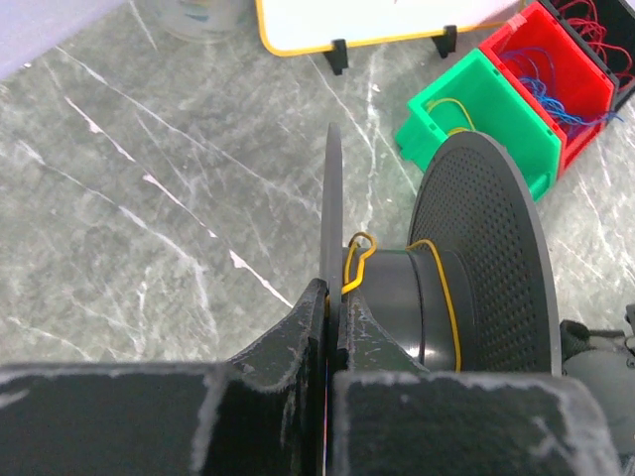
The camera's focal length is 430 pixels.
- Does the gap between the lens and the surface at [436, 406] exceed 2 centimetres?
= Yes
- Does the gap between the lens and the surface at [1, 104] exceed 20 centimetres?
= Yes
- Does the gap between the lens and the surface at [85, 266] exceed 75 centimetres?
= No
